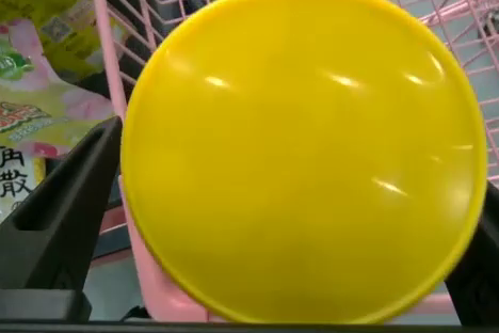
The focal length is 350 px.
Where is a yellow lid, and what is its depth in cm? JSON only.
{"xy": [300, 146], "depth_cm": 6.6}
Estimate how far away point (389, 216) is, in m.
0.064
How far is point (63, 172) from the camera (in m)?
0.093
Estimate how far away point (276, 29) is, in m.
0.067
